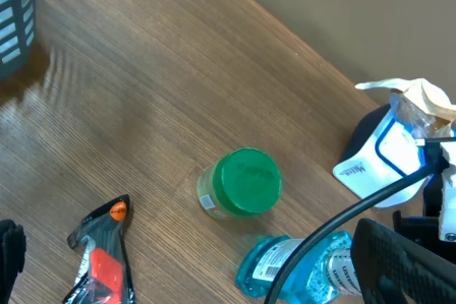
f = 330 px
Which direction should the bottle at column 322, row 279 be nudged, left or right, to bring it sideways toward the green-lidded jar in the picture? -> Left
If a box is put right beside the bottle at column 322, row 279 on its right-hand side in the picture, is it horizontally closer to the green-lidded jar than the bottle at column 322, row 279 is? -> No
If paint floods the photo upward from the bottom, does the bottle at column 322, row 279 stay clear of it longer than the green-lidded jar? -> No
